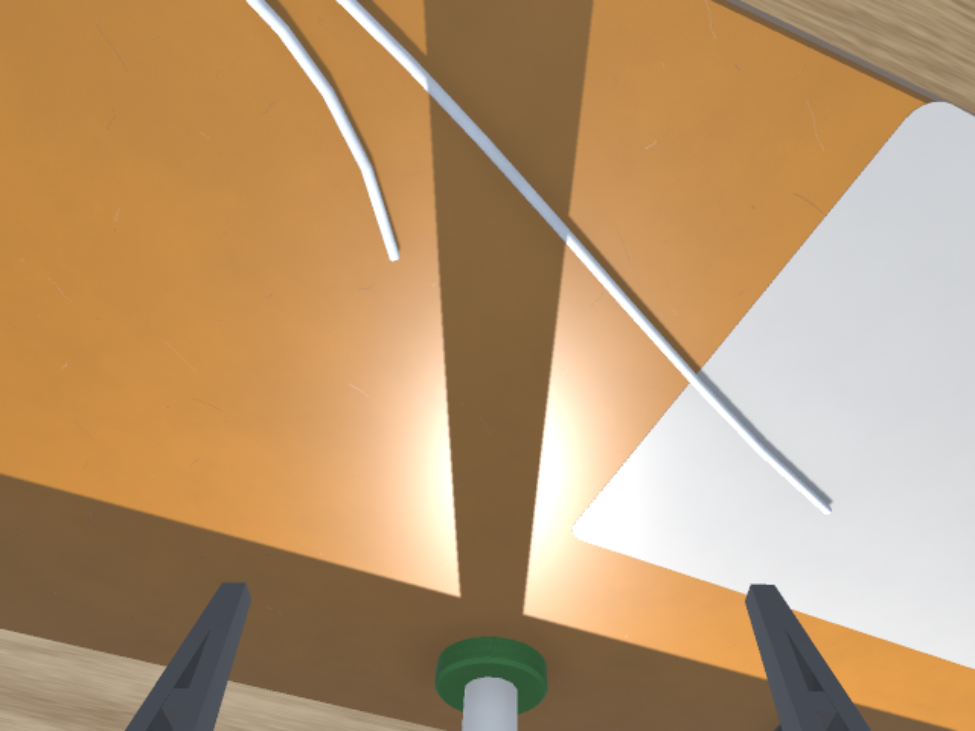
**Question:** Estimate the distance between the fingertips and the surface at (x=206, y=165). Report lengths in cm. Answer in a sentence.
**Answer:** The Euclidean distance from the gripper fingertips to the surface at (x=206, y=165) is 29.2 cm.

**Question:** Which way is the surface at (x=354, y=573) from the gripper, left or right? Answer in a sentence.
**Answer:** Relative to the end effector, the surface at (x=354, y=573) falls on the left.

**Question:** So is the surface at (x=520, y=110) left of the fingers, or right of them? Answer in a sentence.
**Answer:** In the photo, the surface at (x=520, y=110) is found to the right of the gripper.

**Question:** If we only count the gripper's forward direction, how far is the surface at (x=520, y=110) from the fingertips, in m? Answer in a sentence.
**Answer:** The along-axis distance from the fingertips to the surface at (x=520, y=110) works out to 0.253 m.

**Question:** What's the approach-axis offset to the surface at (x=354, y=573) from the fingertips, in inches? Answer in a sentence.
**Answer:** The remaining forward travel before the fingers are even with the surface at (x=354, y=573) is 10.3 in.

